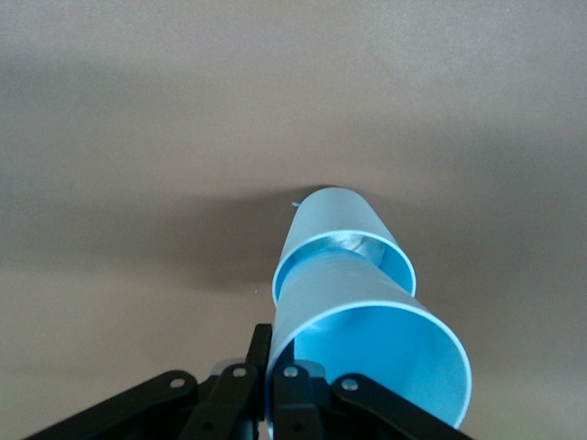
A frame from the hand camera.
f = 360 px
[request] Distance between the spot at pixel 525,423 and the spot at pixel 367,346 please
In centimeters, please. Return JSON.
[reply] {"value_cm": 30}
[request] Given the spot at pixel 367,346 and the spot at pixel 376,201, return the one farther from the camera. Return JSON.
[reply] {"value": "spot at pixel 376,201"}
[request] Give the 3D distance separating the spot at pixel 364,115 and the spot at pixel 420,244. In centimeters, please. Return JSON.
[reply] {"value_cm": 11}
[request] Is the distance from the camera to the spot at pixel 420,244 smaller than the distance from the camera to the spot at pixel 525,423? Return JSON.
[reply] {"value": true}
[request] If I'm looking through this camera, how far away is the spot at pixel 258,261 (centimeters)? Return JSON.
[reply] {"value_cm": 28}
[request] Can you tell how far the spot at pixel 183,158 is from the camera (centimeters)? Return JSON.
[reply] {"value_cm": 24}
[request] distance camera the spot at pixel 364,115
In centimeters, please. Return JSON.
[reply] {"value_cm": 23}
[request] Please compute the straight-line distance between the spot at pixel 376,201 and the spot at pixel 183,158. In centimeters, please. Return JSON.
[reply] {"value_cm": 14}
